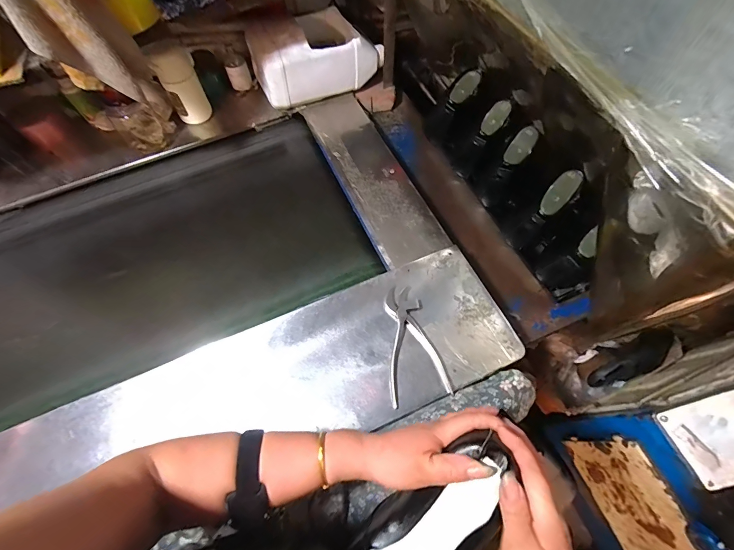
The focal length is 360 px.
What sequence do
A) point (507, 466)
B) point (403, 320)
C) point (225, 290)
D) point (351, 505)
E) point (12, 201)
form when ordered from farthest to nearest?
point (12, 201)
point (225, 290)
point (403, 320)
point (351, 505)
point (507, 466)

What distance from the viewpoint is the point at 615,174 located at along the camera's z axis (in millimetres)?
457

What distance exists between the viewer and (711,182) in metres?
0.341

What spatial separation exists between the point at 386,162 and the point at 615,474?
2.789ft

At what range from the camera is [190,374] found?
1.856 ft

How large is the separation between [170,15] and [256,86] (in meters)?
0.353

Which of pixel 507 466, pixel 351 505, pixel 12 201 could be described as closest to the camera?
pixel 507 466

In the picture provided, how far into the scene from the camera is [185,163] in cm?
79.9

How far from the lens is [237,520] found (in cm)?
35.7

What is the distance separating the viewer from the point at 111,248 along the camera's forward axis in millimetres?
752

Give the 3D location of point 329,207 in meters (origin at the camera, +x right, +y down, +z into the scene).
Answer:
(-0.074, -0.136, 0.710)

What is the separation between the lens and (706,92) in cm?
31.3

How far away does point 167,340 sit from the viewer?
0.623 meters

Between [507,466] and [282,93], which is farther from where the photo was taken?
[282,93]

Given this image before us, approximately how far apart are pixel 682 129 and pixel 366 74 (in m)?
0.683

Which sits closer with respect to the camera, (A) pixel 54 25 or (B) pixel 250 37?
(A) pixel 54 25

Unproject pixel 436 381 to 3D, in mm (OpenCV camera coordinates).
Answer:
(106, 162, 543)

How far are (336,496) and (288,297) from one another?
0.326 meters

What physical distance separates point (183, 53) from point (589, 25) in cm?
75.8

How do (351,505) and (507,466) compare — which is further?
(351,505)

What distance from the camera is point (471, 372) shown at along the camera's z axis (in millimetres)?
546

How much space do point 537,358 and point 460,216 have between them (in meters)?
0.497

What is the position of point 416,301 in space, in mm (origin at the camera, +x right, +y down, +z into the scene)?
(83, 44, 598)
